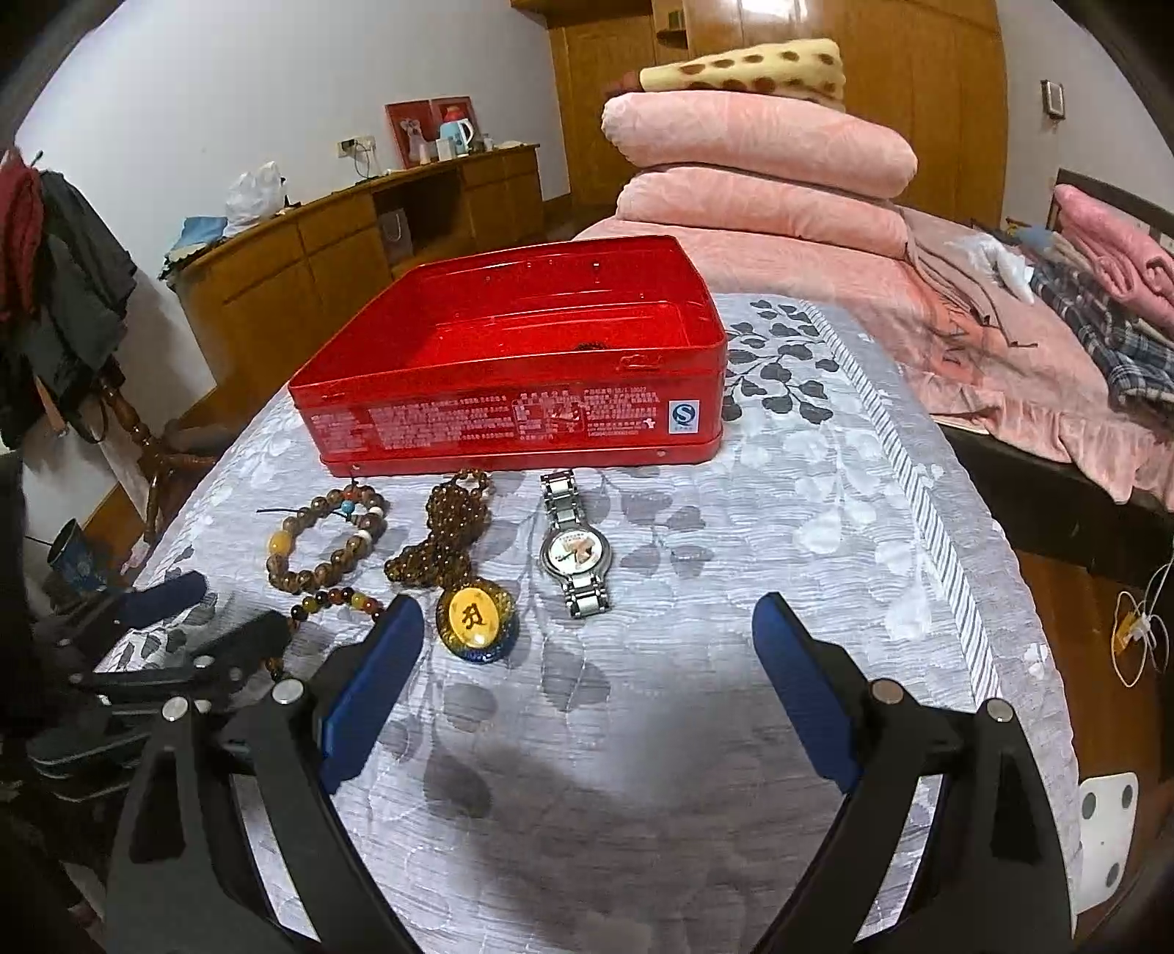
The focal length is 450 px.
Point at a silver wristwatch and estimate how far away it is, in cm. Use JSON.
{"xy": [577, 555], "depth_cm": 19.2}
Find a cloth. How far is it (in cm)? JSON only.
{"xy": [703, 197], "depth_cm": 75.1}
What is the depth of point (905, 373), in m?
0.610
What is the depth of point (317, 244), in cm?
127.8
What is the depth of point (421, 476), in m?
0.251
